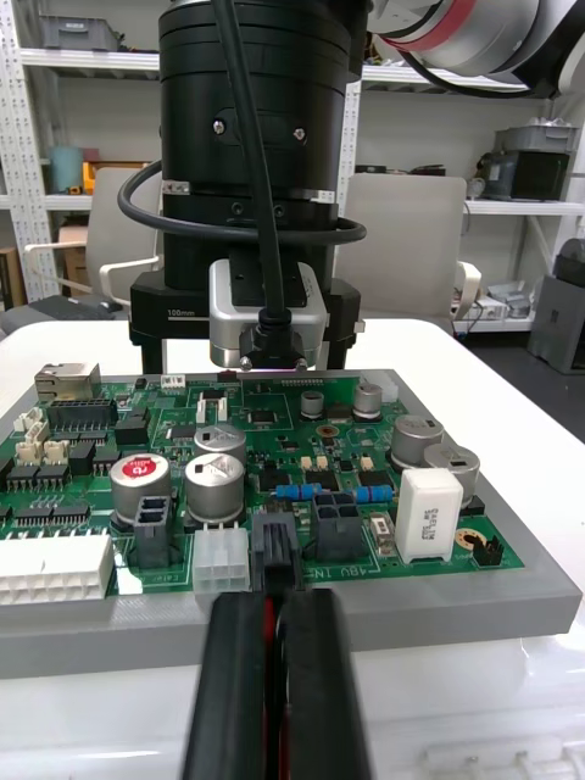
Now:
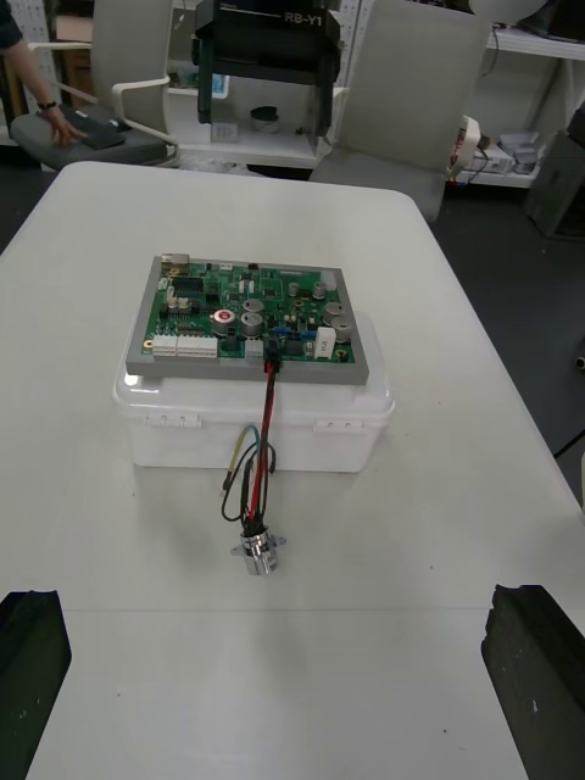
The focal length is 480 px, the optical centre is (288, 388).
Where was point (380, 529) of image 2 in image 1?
out of view
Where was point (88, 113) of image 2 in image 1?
[80, 300]
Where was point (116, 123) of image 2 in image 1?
[106, 304]
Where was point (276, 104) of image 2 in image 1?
hidden
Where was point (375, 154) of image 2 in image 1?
[374, 306]
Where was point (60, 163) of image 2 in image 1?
hidden
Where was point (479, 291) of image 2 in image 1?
hidden
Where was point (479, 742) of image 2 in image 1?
out of view
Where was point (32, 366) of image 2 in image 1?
out of view
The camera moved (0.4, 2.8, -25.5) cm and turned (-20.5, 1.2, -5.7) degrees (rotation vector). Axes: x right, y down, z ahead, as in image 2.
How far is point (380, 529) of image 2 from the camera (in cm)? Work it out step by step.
Same point in image 1: out of view, so can't triangulate
Estimated depth ≈ 45.3 cm
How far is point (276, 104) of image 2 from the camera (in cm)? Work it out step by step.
Same point in image 1: hidden, so can't triangulate
Estimated depth ≈ 258.2 cm
